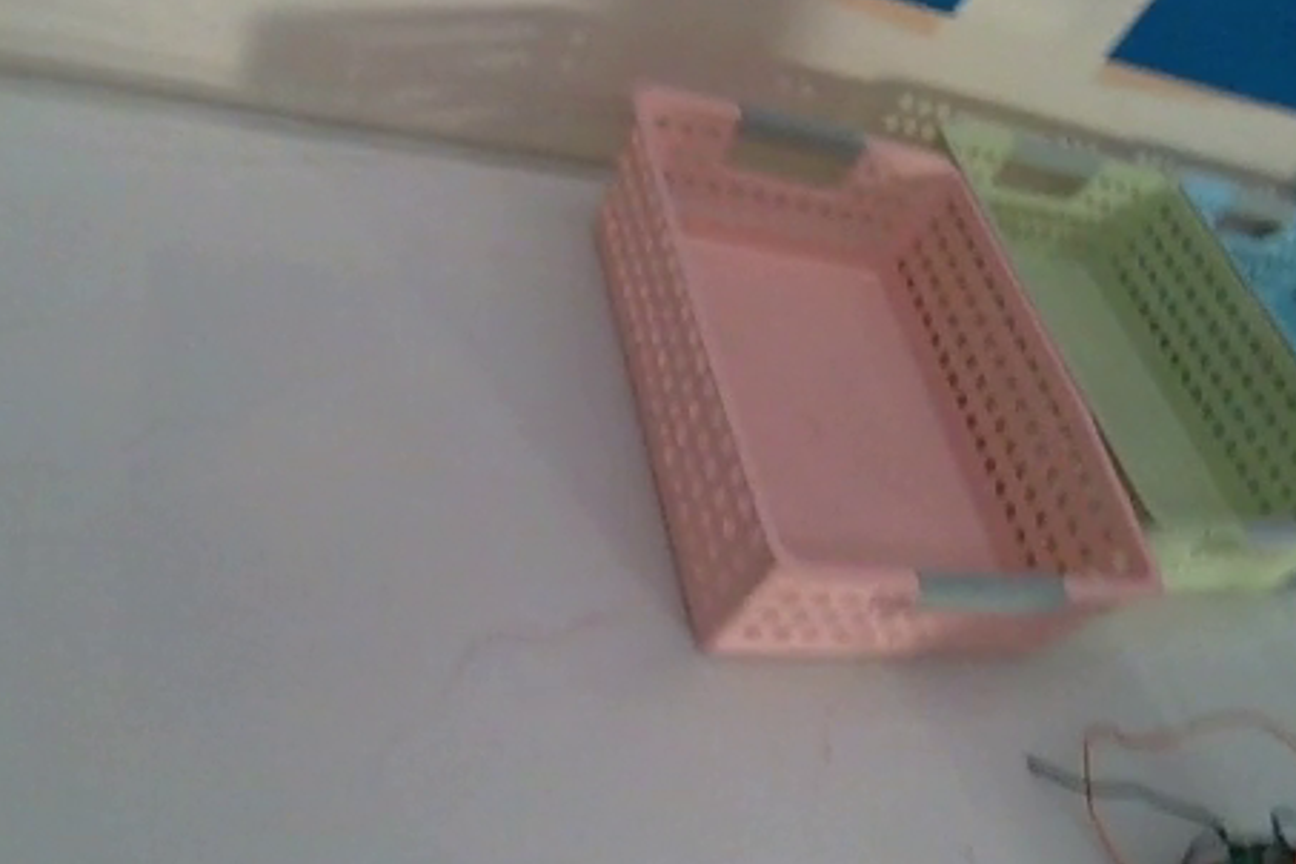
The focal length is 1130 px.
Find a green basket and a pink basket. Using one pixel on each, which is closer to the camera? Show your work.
Green basket: at (1245, 473), depth ~ 69.8 cm
Pink basket: at (885, 473), depth ~ 59.1 cm
Compare the depths: 59.1 < 69.8
Closer: pink basket
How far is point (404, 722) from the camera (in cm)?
41.2
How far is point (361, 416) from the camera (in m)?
0.478
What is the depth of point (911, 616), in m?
0.480
